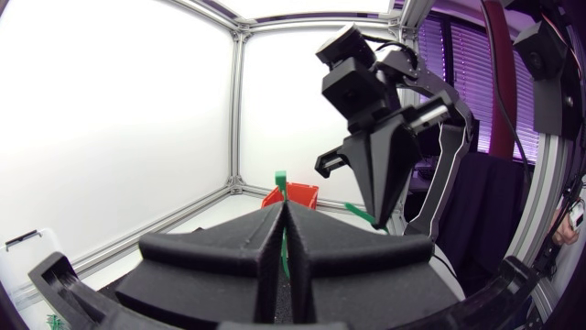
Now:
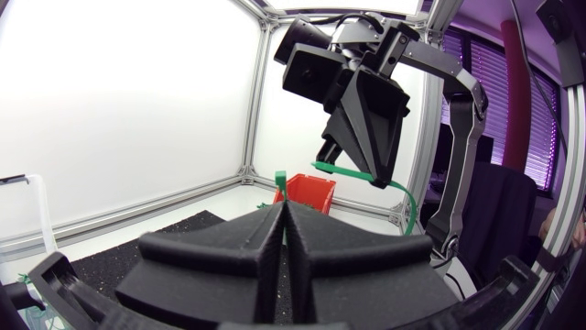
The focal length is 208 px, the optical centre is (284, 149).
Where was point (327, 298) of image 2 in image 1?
on the gripper
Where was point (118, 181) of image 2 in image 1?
[117, 212]
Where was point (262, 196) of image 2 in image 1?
[252, 204]
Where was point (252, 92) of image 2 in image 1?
[231, 103]
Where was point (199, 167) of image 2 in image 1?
[189, 185]
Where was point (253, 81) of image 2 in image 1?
[231, 92]
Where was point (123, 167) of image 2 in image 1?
[119, 199]
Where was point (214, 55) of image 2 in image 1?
[189, 76]
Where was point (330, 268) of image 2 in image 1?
on the gripper
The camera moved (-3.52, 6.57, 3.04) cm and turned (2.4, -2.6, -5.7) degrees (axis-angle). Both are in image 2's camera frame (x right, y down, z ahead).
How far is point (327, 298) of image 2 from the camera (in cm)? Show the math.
Same point in image 1: it moves with the camera, so can't triangulate
Depth by eye ≈ 3.0 cm
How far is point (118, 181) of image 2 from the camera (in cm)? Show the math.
Same point in image 1: (117, 212)
Lens distortion: too large to triangulate
Depth by eye ≈ 41.2 cm
